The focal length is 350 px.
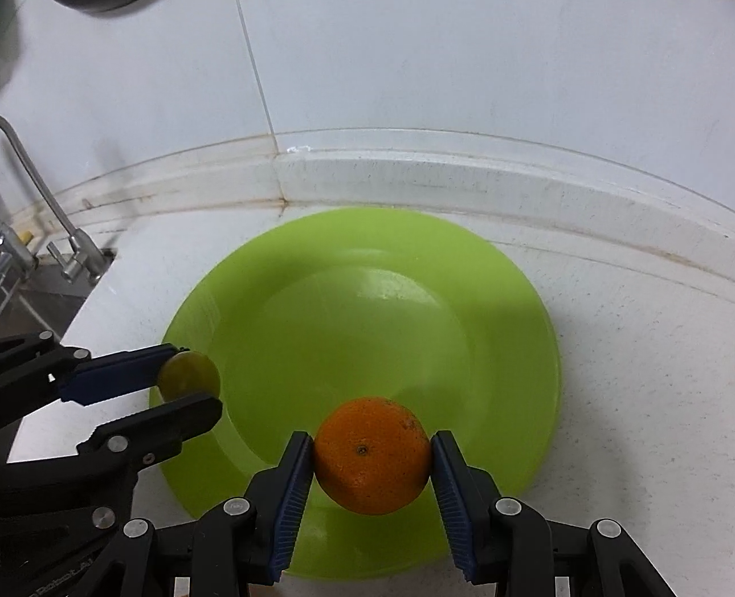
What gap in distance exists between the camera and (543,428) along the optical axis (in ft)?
0.434

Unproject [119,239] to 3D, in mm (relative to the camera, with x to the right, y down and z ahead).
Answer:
(-276, -76, 320)

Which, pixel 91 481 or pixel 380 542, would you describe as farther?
pixel 380 542

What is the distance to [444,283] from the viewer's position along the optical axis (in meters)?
0.201

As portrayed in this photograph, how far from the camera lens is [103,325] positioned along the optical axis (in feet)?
0.773

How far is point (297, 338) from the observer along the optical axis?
0.195 metres

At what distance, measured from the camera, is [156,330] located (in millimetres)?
222

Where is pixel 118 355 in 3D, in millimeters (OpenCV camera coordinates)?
(-105, 20, 119)

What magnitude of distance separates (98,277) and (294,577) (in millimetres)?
331

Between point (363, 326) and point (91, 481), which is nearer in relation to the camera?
point (91, 481)

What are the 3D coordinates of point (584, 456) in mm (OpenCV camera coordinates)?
(109, 75, 137)

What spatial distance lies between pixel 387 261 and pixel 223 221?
0.551 feet

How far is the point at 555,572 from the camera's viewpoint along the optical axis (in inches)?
2.11

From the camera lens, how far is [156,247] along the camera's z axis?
0.290 m

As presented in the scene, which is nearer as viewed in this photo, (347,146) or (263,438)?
(263,438)

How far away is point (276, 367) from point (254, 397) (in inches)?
0.81

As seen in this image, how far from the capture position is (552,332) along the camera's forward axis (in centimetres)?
16.1

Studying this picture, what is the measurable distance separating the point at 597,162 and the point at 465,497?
0.241 metres

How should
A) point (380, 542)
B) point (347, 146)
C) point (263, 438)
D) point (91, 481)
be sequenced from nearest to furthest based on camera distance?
point (91, 481) < point (380, 542) < point (263, 438) < point (347, 146)

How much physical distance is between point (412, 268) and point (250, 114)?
0.594 feet

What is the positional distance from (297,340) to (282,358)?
0.043 ft

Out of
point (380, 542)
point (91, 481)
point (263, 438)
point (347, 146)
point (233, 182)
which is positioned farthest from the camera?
point (233, 182)

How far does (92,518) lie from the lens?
0.191 ft
